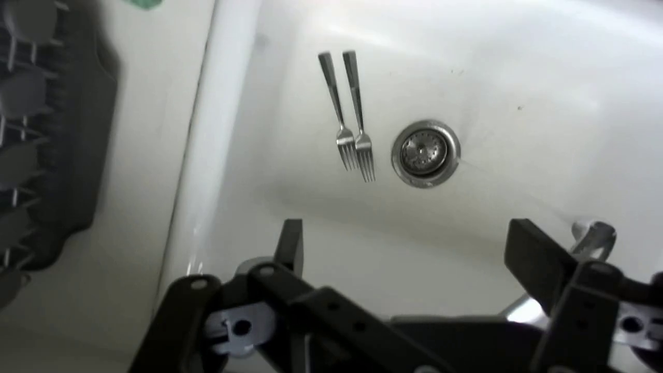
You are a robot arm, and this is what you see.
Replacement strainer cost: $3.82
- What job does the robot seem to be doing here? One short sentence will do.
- It seems to be getting ready to pick up the forks from the sink.
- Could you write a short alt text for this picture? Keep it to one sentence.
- A robot gripper hangs over a white sink with two forks lying near the drain.
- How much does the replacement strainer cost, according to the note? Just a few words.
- $3.82
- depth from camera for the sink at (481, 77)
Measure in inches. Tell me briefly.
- Approximately 23.5 in.
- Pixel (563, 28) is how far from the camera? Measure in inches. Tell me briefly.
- About 18.0 in.
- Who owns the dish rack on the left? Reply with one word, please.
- Unknown
